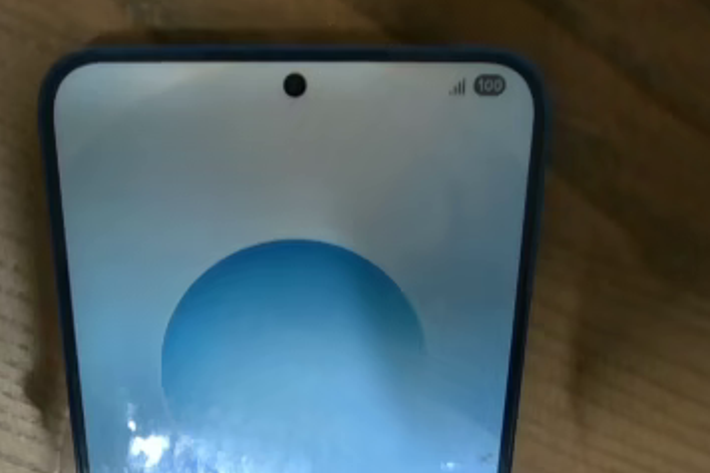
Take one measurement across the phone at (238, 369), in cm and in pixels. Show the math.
True size: about 7.5 cm
Edge pixels: (68, 369), (519, 369)
Size in the image = 519 - 68 = 451 px
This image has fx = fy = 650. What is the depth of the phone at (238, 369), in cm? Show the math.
Depth = focal length * true size / size in the image = 650 * 7.5 / 451 = 10.8 cm
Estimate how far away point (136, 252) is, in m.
0.100
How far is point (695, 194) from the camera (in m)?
0.110
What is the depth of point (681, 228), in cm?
11.1
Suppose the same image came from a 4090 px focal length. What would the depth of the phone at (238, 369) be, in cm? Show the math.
Depth = focal length * true size / size in the image = 4090 * 7.5 / 451 = 68.0 cm
